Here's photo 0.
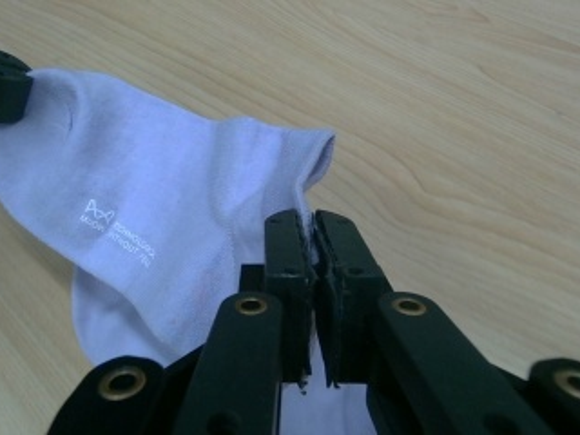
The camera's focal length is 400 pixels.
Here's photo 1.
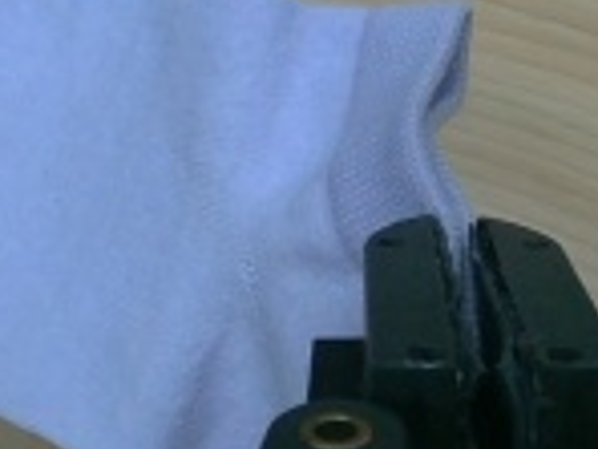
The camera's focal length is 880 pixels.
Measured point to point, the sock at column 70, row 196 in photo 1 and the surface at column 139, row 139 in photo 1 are 0.016 m apart.
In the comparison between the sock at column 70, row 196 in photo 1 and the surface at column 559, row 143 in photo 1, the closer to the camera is the sock at column 70, row 196 in photo 1.
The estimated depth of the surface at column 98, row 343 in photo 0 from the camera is 0.183 m.
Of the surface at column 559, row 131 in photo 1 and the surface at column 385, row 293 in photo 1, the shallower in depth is the surface at column 385, row 293 in photo 1.
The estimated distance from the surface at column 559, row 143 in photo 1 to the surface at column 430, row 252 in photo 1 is 0.113 m.
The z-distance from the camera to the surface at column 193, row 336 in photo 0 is 0.112 m.
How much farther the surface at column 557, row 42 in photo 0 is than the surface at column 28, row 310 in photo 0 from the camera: 0.080 m.
